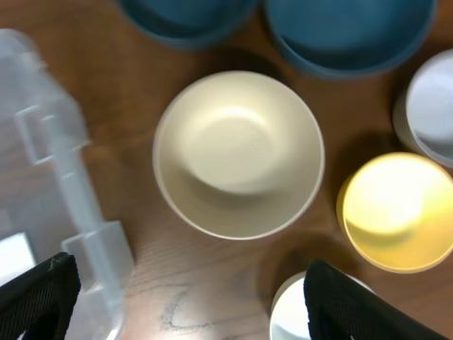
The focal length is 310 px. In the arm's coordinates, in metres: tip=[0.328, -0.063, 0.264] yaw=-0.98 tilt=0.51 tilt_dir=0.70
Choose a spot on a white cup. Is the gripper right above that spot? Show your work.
White cup: at (442, 113)
Where the gripper would land: (200, 218)
Offset right in the picture ≈ 0.282 m
Offset up in the picture ≈ 0.122 m
Picture right, in the arm's axes = (cos(yaw), sin(yaw)) = (cos(-0.98), sin(-0.98)) = (0.557, -0.830)
Picture up, in the arm's axes = (-sin(yaw), cos(yaw)) = (0.830, 0.557)
Move = offset right × picture right + offset up × picture up = 0.282 × (0.557, -0.830) + 0.122 × (0.830, 0.557) = (0.258, -0.166) m
New position = tip + move = (0.328, -0.063) + (0.258, -0.166) = (0.586, -0.229) m
Distance to move = √(0.258² + (-0.166)²) = 0.307 m
Lined up (within 0.02 m)? 0.307 ≥ 0.02, so no
